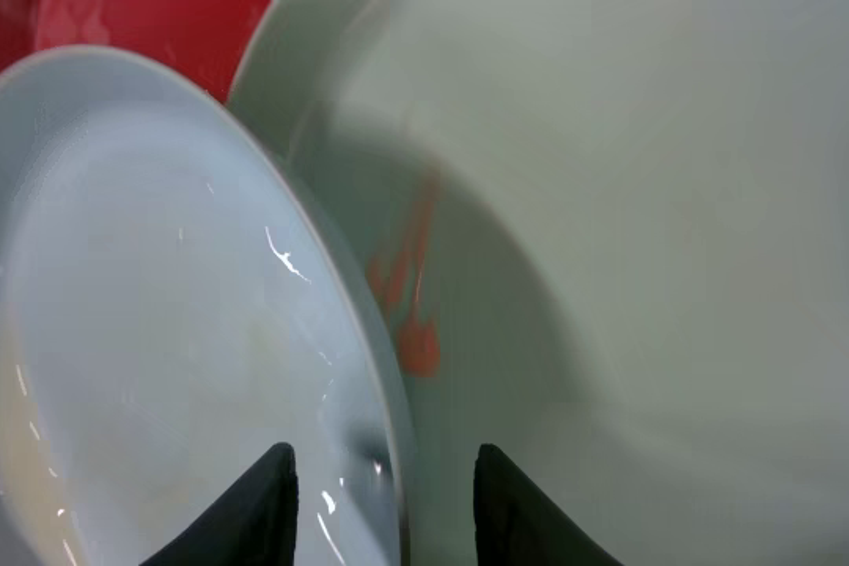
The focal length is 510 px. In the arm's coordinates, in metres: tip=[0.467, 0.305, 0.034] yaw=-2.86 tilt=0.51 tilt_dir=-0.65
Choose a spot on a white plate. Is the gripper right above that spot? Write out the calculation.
White plate: pixel (657, 134)
Where the gripper would land: (425, 421)
Offset right in the picture ≈ 0.050 m
Offset up in the picture ≈ 0.065 m
Picture right, in the arm's axes = (cos(yaw), sin(yaw)) = (cos(-2.86), sin(-2.86)) = (-0.961, -0.278)
Picture up, in the arm's axes = (-sin(yaw), cos(yaw)) = (0.278, -0.961)
Move = offset right * picture right + offset up * picture up = 0.050 * (-0.961, -0.278) + 0.065 * (0.278, -0.961) = (-0.030, -0.076) m
Target = tip + move = (0.467, 0.305) + (-0.030, -0.076) = (0.437, 0.229) m
Length of the move = sqrt((-0.030)^2 + (-0.076)^2) = 0.082 m
Lined up (within 0.02 m)? 0.082 >= 0.02, so no
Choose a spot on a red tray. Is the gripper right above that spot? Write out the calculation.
Red tray: pixel (195, 38)
Where the gripper would land: (425, 421)
Offset right in the picture ≈ -0.068 m
Offset up in the picture ≈ 0.103 m
Picture right, in the arm's axes = (cos(yaw), sin(yaw)) = (cos(-2.86), sin(-2.86)) = (-0.961, -0.278)
Picture up, in the arm's axes = (-sin(yaw), cos(yaw)) = (0.278, -0.961)
Move = offset right * picture right + offset up * picture up = -0.068 * (-0.961, -0.278) + 0.103 * (0.278, -0.961) = (0.094, -0.080) m
Target = tip + move = (0.467, 0.305) + (0.094, -0.080) = (0.561, 0.225) m
Length of the move = sqrt(0.094^2 + (-0.080)^2) = 0.123 m
Lined up (within 0.02 m)? 0.123 >= 0.02, so no
